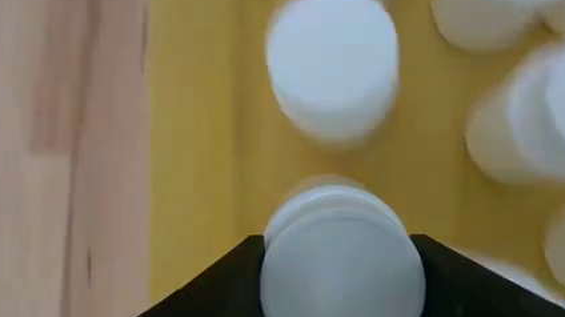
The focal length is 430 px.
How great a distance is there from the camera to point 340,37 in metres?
0.115

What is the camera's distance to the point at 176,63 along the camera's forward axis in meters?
0.199

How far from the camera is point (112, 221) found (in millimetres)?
198

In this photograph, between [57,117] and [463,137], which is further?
[57,117]

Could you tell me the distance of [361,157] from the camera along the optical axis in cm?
18.2

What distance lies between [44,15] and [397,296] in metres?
0.208

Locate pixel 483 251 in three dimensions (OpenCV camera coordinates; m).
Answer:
(0.083, 0.038, 0.171)

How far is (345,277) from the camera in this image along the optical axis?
94mm

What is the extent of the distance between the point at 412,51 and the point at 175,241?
132mm

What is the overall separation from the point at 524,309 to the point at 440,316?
0.022m

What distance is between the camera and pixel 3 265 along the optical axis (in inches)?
8.08

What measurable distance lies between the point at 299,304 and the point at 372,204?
29 mm

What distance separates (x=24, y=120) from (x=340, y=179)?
5.95 inches

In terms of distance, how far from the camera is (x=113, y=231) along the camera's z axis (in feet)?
0.649

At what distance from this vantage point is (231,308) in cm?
6.9

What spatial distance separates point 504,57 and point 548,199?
6.1cm

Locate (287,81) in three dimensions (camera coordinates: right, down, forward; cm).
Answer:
(0.1, -2.0, 11.7)

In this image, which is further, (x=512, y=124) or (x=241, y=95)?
(x=241, y=95)

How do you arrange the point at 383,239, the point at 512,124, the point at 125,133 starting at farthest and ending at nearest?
the point at 125,133
the point at 512,124
the point at 383,239

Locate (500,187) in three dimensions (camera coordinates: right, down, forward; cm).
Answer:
(9.0, 1.2, 17.2)

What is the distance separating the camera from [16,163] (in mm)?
208

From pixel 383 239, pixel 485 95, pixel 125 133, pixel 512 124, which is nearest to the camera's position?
pixel 383 239

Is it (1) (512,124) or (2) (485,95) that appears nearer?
(1) (512,124)
